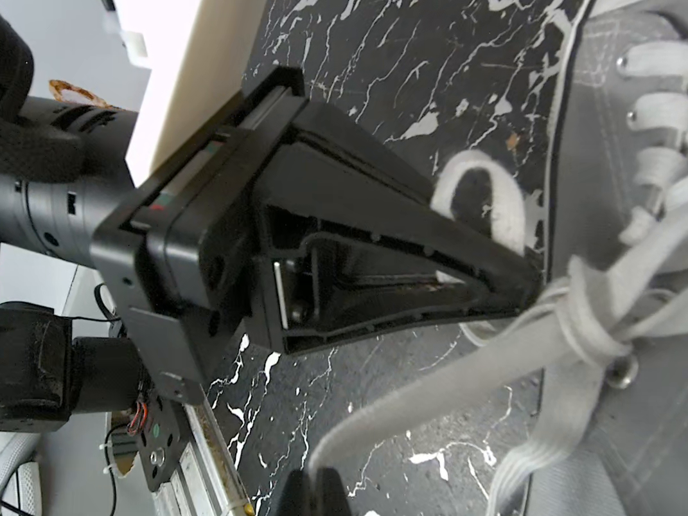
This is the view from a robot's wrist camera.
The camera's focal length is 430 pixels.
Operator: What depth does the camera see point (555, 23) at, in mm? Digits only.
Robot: 189
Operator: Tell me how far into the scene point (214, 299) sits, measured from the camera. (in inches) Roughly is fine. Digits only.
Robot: 4
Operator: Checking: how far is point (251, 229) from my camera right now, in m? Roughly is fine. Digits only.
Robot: 0.11
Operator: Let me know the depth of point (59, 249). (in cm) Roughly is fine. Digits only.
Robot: 15
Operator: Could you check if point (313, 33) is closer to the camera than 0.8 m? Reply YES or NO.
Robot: YES
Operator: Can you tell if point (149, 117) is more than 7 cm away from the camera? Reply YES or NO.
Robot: YES
